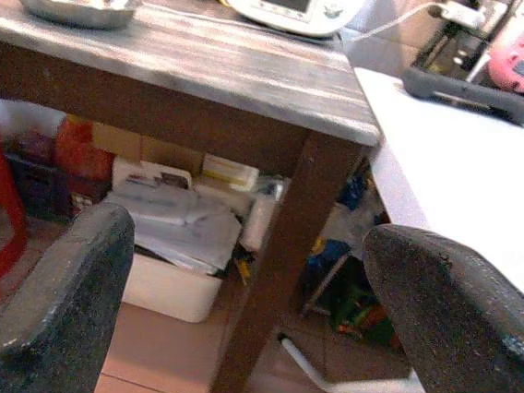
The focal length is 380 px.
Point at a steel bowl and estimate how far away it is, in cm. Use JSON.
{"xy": [72, 4], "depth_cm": 41.7}
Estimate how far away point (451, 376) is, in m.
0.07
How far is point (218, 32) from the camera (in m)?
0.60
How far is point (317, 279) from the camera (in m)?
1.03
